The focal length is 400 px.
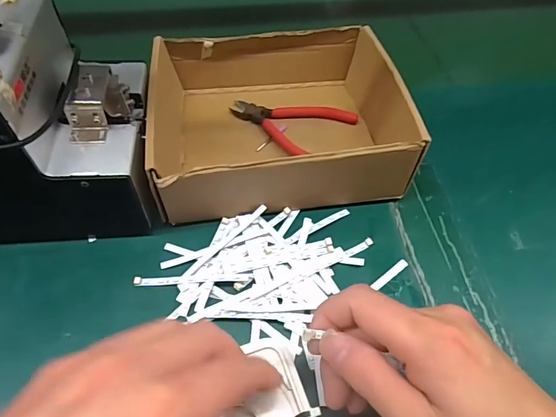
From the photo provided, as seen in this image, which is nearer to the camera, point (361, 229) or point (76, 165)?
point (76, 165)

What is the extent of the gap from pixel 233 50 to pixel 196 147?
0.109m

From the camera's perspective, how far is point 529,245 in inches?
13.64

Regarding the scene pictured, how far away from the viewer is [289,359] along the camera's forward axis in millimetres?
246

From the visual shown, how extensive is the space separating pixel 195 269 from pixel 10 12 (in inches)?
8.37

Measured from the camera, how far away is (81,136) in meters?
0.286

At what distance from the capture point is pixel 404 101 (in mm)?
336

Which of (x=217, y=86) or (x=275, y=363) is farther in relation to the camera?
(x=217, y=86)

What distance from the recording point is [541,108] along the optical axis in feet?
3.280

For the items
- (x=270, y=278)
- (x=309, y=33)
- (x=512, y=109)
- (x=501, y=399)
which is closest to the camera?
(x=501, y=399)

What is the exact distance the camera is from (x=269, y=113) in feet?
1.346

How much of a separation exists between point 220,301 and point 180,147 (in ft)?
0.516

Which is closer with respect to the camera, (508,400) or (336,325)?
(508,400)

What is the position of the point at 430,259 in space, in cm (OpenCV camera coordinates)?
(12.6, 4.2, 33.4)

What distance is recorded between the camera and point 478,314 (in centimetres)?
31.1

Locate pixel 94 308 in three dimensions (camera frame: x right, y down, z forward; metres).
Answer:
(-0.139, 0.075, 0.301)

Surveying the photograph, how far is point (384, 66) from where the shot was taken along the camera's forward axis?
1.210 feet

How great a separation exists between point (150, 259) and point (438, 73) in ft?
3.358

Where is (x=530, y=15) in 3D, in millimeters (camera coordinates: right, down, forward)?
(587, -449, 944)

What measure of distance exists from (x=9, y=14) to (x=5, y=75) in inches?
2.27

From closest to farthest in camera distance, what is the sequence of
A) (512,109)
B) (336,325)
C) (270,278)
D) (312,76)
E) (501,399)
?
(501,399), (336,325), (270,278), (312,76), (512,109)

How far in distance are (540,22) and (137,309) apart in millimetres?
1087

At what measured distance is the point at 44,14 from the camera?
0.909ft
